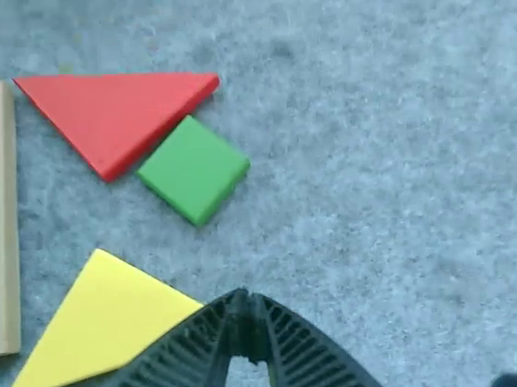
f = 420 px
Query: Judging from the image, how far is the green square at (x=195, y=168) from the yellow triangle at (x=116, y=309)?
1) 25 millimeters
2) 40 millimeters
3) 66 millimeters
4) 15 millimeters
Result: 3) 66 millimeters
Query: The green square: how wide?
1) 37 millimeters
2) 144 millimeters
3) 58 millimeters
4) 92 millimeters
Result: 1) 37 millimeters
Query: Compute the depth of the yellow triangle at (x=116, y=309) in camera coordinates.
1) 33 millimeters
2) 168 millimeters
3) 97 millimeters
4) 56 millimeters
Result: 2) 168 millimeters
